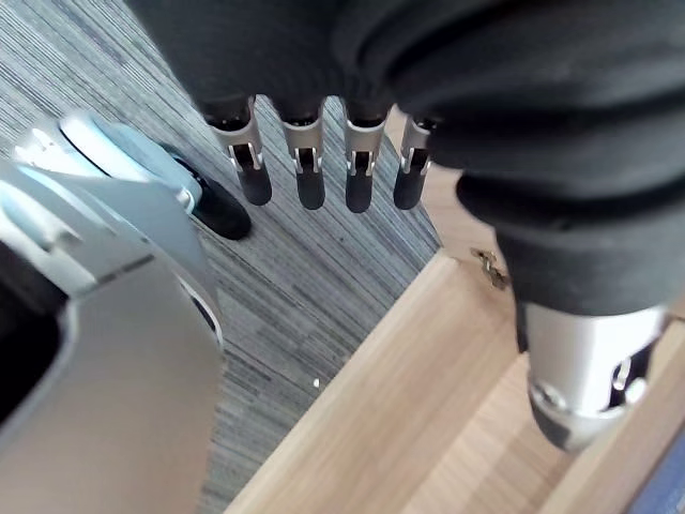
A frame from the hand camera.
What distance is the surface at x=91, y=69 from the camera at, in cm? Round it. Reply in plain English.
Measured from the camera, the surface at x=91, y=69 is 46 cm away.

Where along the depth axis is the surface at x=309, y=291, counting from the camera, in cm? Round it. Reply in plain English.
Along the camera's viewing axis, the surface at x=309, y=291 is 66 cm out.

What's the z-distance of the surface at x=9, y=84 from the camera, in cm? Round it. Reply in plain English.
The camera sees the surface at x=9, y=84 at a depth of 43 cm.

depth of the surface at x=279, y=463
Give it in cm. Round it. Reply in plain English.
The range from the camera to the surface at x=279, y=463 is 67 cm.

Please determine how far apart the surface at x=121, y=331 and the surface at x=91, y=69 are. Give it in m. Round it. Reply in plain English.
The actual distance between the surface at x=121, y=331 and the surface at x=91, y=69 is close to 0.56 m.

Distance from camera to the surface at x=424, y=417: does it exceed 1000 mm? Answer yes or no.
no

